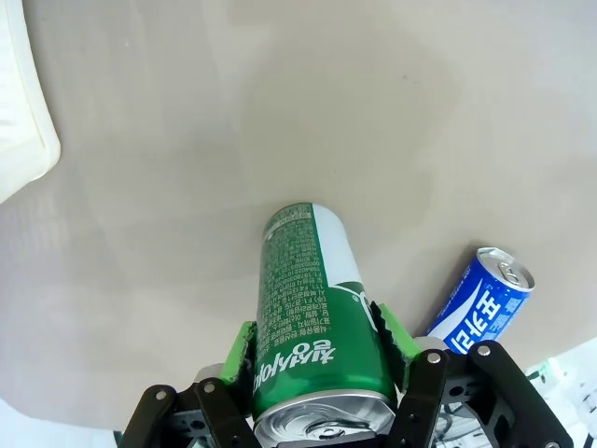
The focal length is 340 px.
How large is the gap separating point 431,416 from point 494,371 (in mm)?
28

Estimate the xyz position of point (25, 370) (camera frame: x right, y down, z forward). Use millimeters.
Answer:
(-336, 172, 286)

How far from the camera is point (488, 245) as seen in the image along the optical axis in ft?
0.75

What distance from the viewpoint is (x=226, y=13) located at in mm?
143

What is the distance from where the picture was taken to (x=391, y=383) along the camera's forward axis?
10.6cm

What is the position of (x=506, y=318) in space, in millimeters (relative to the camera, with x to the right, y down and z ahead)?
(144, 63, 202)

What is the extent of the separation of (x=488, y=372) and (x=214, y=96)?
17.4cm

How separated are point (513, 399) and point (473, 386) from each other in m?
0.02

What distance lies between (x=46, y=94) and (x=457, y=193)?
0.27 m

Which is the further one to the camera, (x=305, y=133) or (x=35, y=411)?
(x=35, y=411)

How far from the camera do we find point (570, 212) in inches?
8.61

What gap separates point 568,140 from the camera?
0.611 ft

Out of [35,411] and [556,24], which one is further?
[35,411]

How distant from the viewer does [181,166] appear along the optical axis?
0.18 m

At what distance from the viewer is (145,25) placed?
14.1 centimetres

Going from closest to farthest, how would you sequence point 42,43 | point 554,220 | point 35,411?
point 42,43 < point 554,220 < point 35,411

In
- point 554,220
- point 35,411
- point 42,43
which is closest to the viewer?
point 42,43

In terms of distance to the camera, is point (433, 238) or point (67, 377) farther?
point (67, 377)

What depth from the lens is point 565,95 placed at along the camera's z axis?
169 millimetres

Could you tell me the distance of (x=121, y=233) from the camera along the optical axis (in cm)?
20.3

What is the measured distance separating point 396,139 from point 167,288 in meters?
0.18

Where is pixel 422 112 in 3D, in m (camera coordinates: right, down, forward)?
(0.069, -0.066, 0.176)

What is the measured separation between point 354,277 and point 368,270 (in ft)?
0.28
